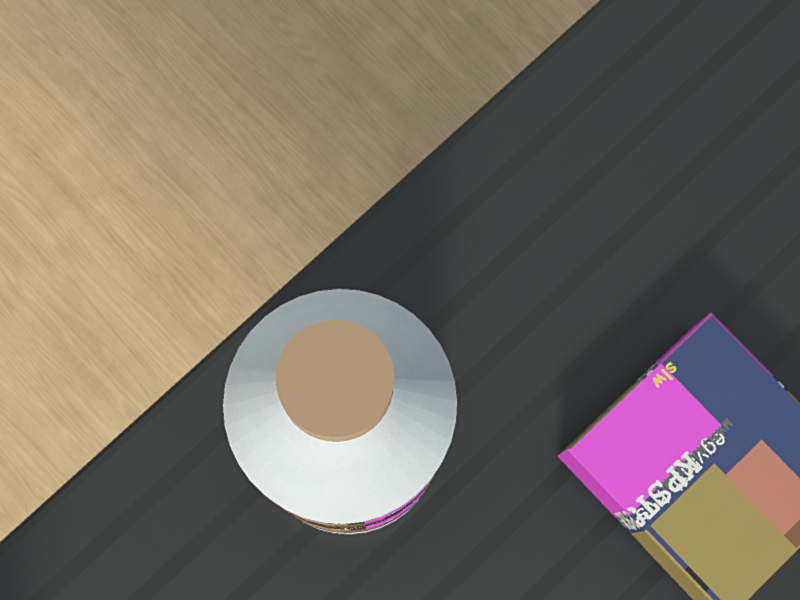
Of the bottle near 340,409 and the point at 686,438, the one in front from the camera's view is the bottle near 340,409.
Comparing the point at 77,373 with the point at 749,221, the object at greater depth is the point at 77,373.
When the point at 13,424 and the point at 101,569 are compared by camera distance, the farther is the point at 13,424.
From where the picture was taken, the point at 36,423 is about 1430 mm away.
Measured in 3D, the distance from the point at 686,438 to the bottle near 340,409 is 187 mm.
The distance separating the point at 749,221 and the point at 373,286 is roughly 150 mm.
